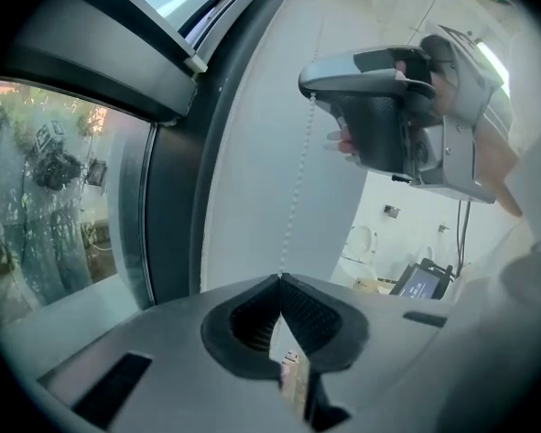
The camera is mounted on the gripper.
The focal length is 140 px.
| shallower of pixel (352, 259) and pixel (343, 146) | Pixel (343, 146) |
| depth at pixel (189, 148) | 7.0 in |
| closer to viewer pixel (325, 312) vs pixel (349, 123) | Pixel (325, 312) |
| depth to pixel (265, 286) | 3.5 in |
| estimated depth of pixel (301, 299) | 3.2 in |
